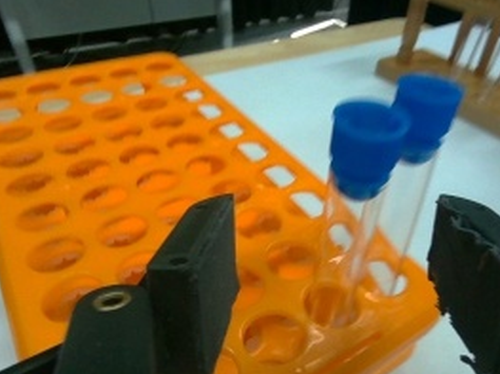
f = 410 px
Input: With respect to the orange rack @ (111, 141), where is the blue cap @ (371, 126) in depth from the camera: farther or closer?
Output: closer
Input: Does the blue cap @ (371, 126) span more than 36 millimetres in width? (yes/no)
Output: no
Input: Which horizontal direction does the orange rack @ (111, 141) take toward the blue cap @ (371, 126) in this image, right or left?
Output: right
